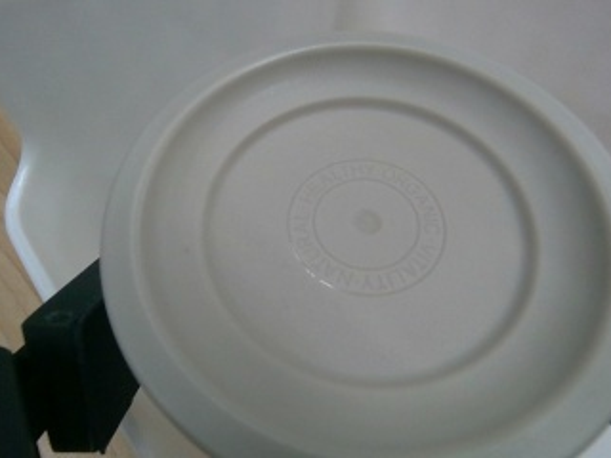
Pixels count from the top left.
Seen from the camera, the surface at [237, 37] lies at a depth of 13.7 centimetres.
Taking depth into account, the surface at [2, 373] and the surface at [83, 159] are 8.4 centimetres apart.
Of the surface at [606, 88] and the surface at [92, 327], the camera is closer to the surface at [92, 327].
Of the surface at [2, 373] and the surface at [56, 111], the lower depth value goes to the surface at [2, 373].
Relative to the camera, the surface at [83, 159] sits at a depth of 12.7 centimetres.
